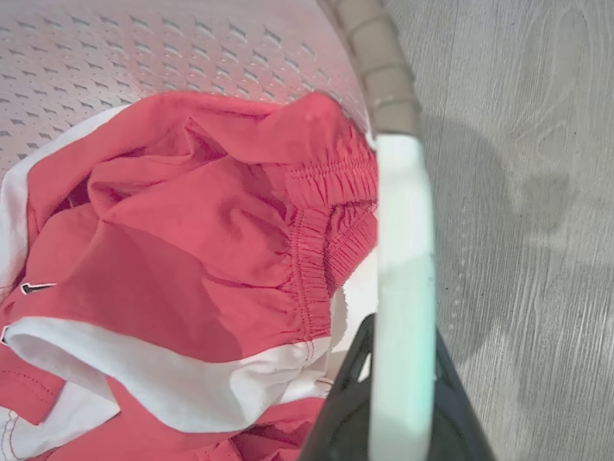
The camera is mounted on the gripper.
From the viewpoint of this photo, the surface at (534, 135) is three hundred eighty-three millimetres away.
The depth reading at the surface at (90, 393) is one hundred ninety-seven millimetres.
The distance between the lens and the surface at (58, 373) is one hundred eighty-seven millimetres.
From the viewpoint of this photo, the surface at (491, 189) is three hundred ninety-six millimetres away.
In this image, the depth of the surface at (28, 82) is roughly two hundred seventeen millimetres.
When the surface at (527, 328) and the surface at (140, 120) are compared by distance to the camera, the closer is the surface at (140, 120).
